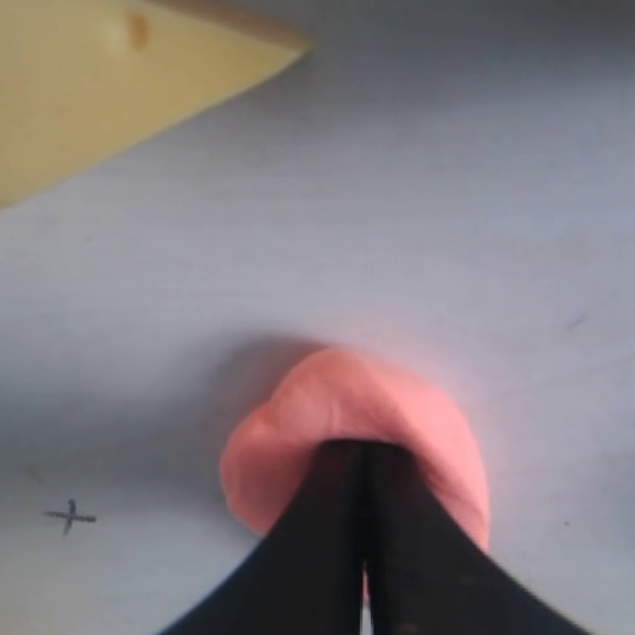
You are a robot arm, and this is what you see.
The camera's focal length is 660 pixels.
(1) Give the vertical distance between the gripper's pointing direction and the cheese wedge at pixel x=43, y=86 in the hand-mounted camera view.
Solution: Up by 7.0 cm.
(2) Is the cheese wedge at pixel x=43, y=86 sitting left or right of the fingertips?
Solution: Left.
